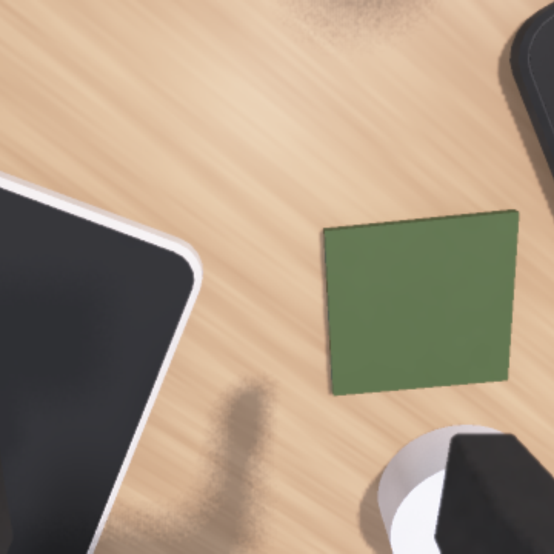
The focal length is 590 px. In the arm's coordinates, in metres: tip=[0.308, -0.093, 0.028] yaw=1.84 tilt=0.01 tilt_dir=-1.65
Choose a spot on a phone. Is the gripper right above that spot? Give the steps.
Phone: pixel (39, 347)
Where the gripper would land: (229, 277)
Offset right in the picture ≈ -0.055 m
Offset up in the picture ≈ -0.019 m
Picture right, in the arm's axes = (cos(yaw), sin(yaw)) = (cos(1.84), sin(1.84)) = (-0.266, 0.964)
Picture up, in the arm's axes = (-sin(yaw), cos(yaw)) = (-0.964, -0.266)
Move = offset right · picture right + offset up · picture up = -0.055 · (-0.266, 0.964) + (-0.019) · (-0.964, -0.266) = (0.033, -0.048) m
New position = tip + move = (0.308, -0.093) + (0.033, -0.048) = (0.341, -0.141) m
Length of the move = √(0.033² + (-0.048)²) = 0.058 m
Lined up (within 0.02 m)? 0.058 ≥ 0.02, so no
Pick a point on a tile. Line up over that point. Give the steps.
Tile: pixel (420, 302)
Where the gripper would land: (229, 277)
Offset right in the picture ≈ 0.056 m
Offset up in the picture ≈ -0.005 m
Picture right, in the arm's axes = (cos(yaw), sin(yaw)) = (cos(1.84), sin(1.84)) = (-0.266, 0.964)
Picture up, in the arm's axes = (-sin(yaw), cos(yaw)) = (-0.964, -0.266)
Move = offset right · picture right + offset up · picture up = 0.056 · (-0.266, 0.964) + (-0.005) · (-0.964, -0.266) = (-0.010, 0.055) m
New position = tip + move = (0.308, -0.093) + (-0.010, 0.055) = (0.298, -0.038) m
Length of the move = √((-0.010)² + 0.055²) = 0.056 m
Lined up to begin with (within 0.02 m)? 0.056 ≥ 0.02, so no
